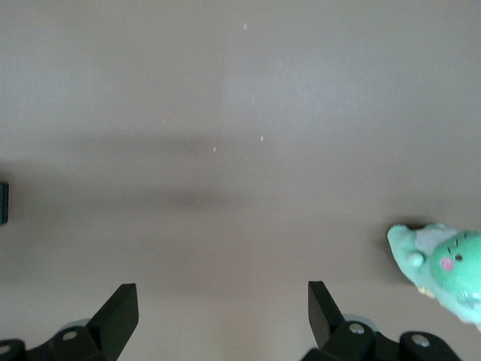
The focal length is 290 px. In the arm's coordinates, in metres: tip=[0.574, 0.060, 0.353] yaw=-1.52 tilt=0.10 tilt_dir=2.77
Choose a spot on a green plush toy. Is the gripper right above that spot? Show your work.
Green plush toy: at (437, 256)
Going straight down, the gripper lands at: (242, 173)
Error right in the picture ≈ 0.279 m
Error up in the picture ≈ -0.099 m
Picture right, in the arm's axes = (cos(yaw), sin(yaw)) = (cos(-1.52), sin(-1.52)) = (0.051, -0.999)
Picture up, in the arm's axes = (-sin(yaw), cos(yaw)) = (0.999, 0.051)
Move = error right × picture right + error up × picture up = 0.279 × (0.051, -0.999) + (-0.099) × (0.999, 0.051) = (-0.085, -0.284) m
Target = tip + move = (0.574, 0.060) + (-0.085, -0.284) = (0.489, -0.224) m
Distance to move = √((-0.085)² + (-0.284)²) = 0.296 m
Lined up (within 0.02 m)? 0.296 ≥ 0.02, so no
